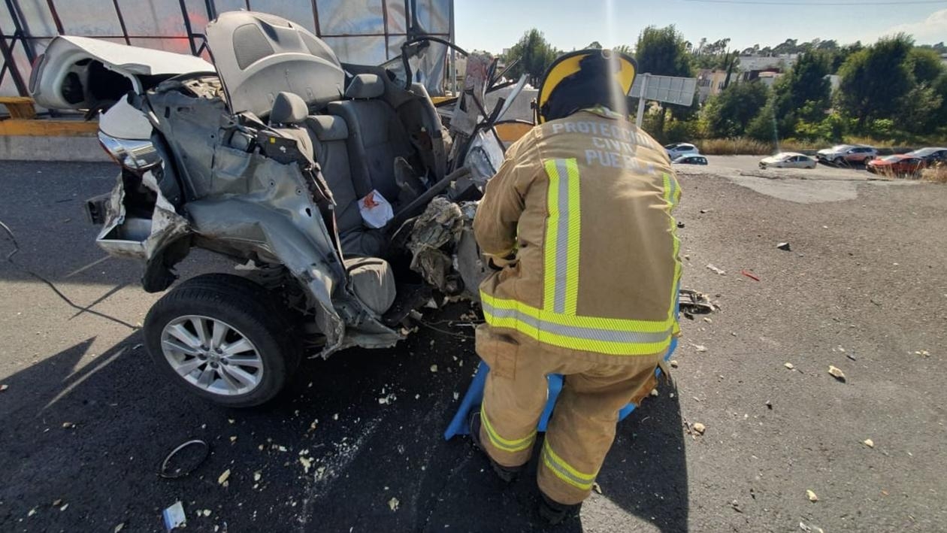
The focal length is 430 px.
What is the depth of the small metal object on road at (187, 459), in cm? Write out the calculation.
Opposite edges: (159, 476), (208, 442)
Real span ~ 28.3 cm
Span in the image = sqrt((208 - 159)**2 + (476 - 442)**2) = 60 px
Depth = focal length * real span / span in the image = 430 * 28.3 / 60 = 202.8 cm
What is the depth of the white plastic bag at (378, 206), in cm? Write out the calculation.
Opposite edges: (363, 196), (386, 224)
Real span ~ 25.0 cm
Span in the image = sqrt((386 - 363)**2 + (224 - 196)**2) = 36 px
Depth = focal length * real span / span in the image = 430 * 25.0 / 36 = 298.6 cm
